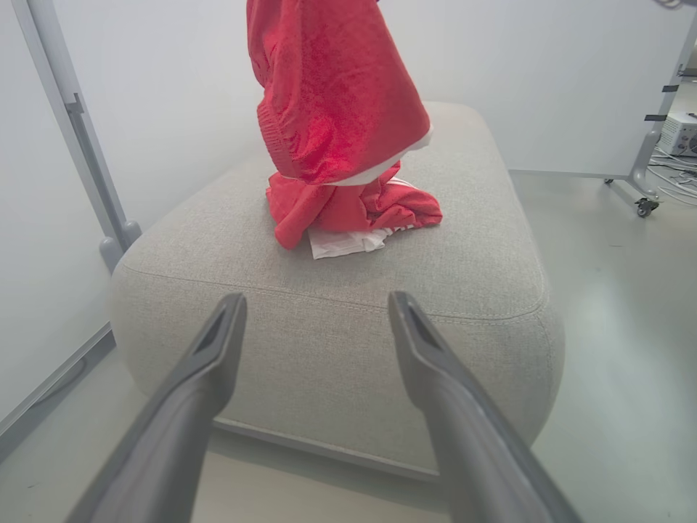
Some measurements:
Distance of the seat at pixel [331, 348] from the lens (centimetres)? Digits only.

36.6

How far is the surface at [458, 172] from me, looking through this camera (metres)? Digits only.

0.576

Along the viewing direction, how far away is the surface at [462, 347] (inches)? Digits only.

13.5

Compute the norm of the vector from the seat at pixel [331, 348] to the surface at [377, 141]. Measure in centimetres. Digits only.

20.6

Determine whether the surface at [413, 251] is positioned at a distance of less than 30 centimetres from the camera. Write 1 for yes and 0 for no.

0

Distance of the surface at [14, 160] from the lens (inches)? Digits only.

20.3

